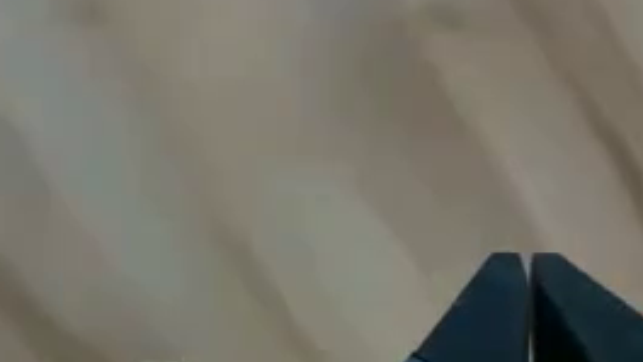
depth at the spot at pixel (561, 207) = 27 cm
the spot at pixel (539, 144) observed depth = 27 cm
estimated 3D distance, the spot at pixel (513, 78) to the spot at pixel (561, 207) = 5 cm
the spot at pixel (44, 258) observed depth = 30 cm
